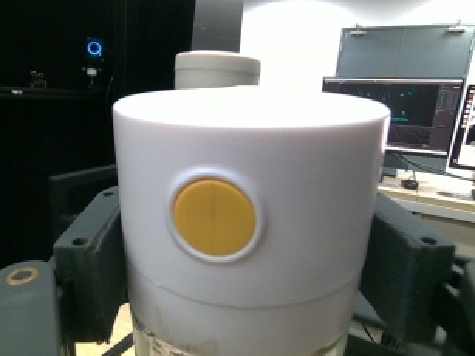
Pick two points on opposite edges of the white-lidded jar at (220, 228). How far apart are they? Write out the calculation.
Actual span ≈ 5.3 cm
Edge pixels: (124, 228), (369, 228)
Span in the image = 369 - 124 = 245 px
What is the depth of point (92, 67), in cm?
150.6
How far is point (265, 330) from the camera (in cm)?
6.7
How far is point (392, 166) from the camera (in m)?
1.764
